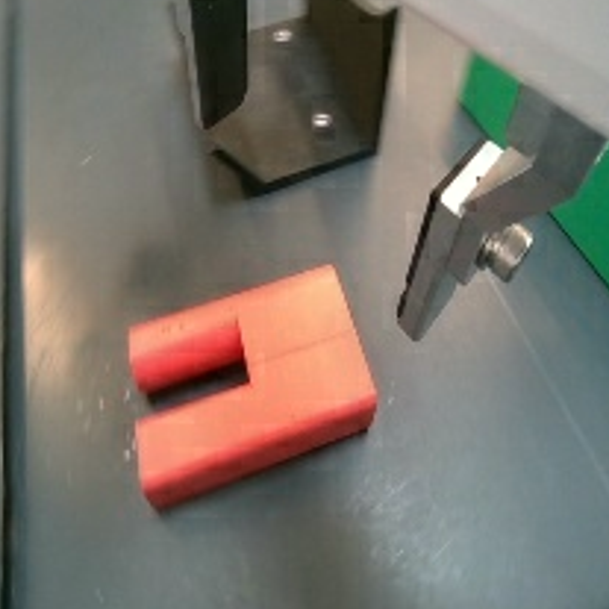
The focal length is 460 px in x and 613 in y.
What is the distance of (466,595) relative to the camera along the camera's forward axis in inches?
7.42

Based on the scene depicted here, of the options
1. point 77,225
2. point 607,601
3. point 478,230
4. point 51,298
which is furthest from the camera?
point 77,225

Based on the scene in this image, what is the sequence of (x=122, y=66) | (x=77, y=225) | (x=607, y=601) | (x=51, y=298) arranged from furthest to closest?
(x=122, y=66) → (x=77, y=225) → (x=51, y=298) → (x=607, y=601)

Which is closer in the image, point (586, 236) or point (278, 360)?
point (278, 360)

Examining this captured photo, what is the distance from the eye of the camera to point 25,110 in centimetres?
30.6

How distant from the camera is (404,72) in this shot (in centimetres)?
33.2

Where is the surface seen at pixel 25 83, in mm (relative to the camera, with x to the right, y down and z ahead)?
(-204, -121, 319)

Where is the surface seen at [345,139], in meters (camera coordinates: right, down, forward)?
(0.026, -0.078, 0.289)

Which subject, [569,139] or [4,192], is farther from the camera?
[4,192]

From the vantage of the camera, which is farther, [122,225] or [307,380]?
[122,225]

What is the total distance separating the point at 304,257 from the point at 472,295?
0.091 meters

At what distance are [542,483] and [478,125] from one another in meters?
0.180

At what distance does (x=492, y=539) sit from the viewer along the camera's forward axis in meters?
0.198

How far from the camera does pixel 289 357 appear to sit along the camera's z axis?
0.204 m

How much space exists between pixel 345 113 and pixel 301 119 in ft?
0.096

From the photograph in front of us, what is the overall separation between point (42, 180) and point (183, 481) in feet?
0.610

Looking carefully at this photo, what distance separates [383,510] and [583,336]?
127mm

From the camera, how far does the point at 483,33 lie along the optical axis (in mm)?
64

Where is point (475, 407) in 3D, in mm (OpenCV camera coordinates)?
(80, 36, 223)

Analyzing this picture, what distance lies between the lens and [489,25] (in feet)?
0.207

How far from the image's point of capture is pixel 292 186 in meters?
0.281

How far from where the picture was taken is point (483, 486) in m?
0.207

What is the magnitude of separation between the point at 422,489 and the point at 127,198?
0.204 metres
